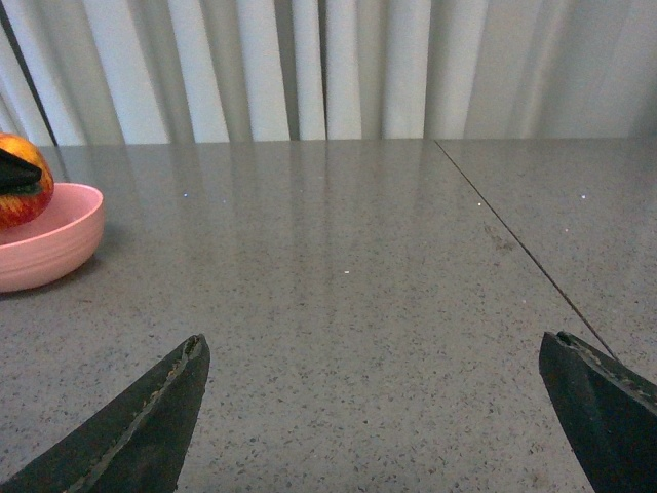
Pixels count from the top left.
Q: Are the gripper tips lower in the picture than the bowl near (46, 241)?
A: Yes.
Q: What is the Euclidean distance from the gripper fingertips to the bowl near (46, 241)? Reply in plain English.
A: 11.2in in a straight line.
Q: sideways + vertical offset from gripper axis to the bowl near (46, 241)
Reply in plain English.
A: It's 8.3in left and 2.7in down.
